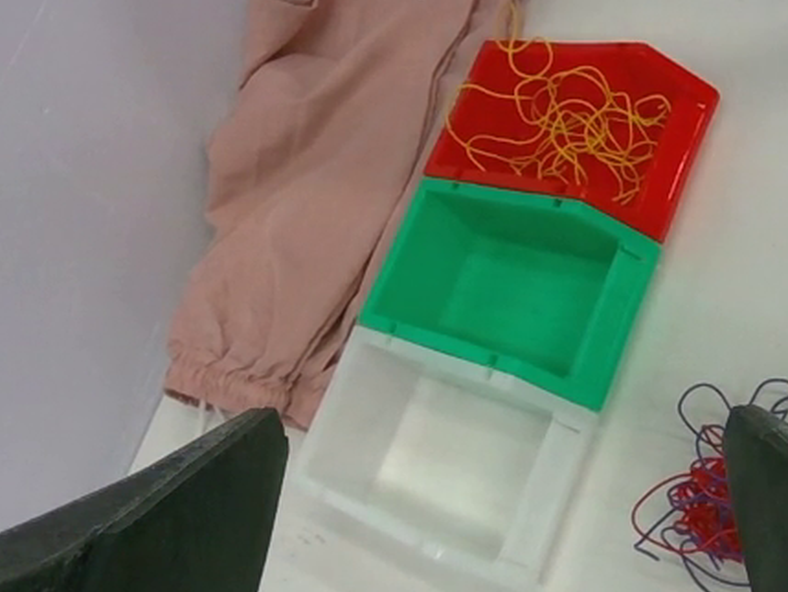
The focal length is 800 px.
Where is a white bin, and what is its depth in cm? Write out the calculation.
Location: (443, 453)
Opposite edges: (322, 403), (564, 507)
Apparent size = √((564 − 322)² + (507 − 403)²) = 263 px
Physical size ≈ 18.4 cm
Depth = focal length × physical size ÷ apparent size = 800 × 18.4 ÷ 263 = 56.0 cm
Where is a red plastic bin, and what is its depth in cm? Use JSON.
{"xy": [643, 72], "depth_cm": 55.3}
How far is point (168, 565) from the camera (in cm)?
9.8
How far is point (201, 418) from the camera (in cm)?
71.2
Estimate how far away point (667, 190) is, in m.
0.536
